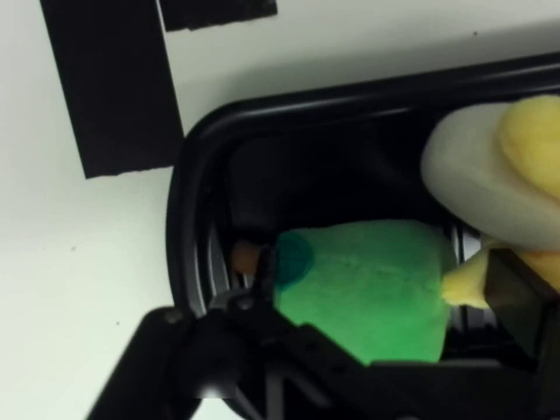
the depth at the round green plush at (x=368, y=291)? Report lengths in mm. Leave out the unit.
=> 164
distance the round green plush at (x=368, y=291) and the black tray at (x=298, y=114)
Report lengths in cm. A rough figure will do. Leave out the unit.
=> 8
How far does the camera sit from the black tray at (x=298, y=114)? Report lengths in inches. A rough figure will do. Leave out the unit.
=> 7
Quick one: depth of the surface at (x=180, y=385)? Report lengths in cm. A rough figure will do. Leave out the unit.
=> 10
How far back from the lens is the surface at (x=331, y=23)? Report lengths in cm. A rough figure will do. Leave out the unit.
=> 19
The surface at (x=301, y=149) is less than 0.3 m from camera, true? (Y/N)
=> Y
